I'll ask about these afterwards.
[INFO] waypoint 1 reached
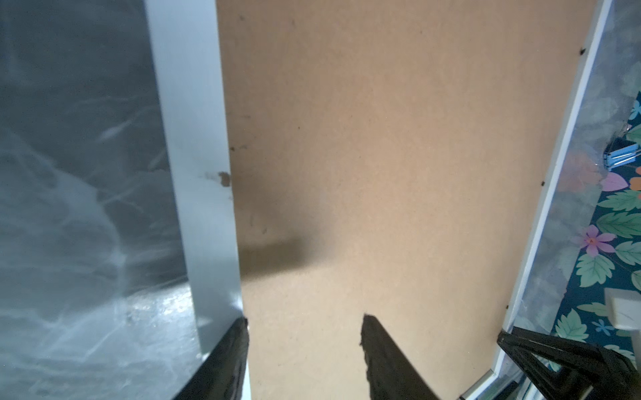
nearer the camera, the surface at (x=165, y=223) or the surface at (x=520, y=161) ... surface at (x=165, y=223)
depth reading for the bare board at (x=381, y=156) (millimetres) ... 116
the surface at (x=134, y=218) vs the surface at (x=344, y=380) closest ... surface at (x=134, y=218)
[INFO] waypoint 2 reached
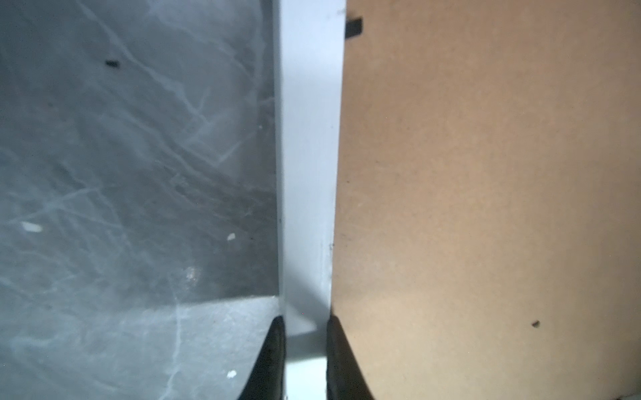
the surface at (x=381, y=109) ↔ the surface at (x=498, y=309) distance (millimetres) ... 129
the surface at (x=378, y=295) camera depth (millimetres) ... 111
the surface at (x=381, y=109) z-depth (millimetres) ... 84
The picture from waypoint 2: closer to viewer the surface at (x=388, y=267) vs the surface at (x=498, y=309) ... surface at (x=388, y=267)
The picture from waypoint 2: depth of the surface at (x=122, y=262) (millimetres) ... 92
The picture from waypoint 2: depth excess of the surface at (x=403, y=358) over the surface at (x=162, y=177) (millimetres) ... 36
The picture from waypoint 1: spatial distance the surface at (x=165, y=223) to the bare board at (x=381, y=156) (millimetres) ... 107
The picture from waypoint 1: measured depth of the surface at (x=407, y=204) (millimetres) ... 136
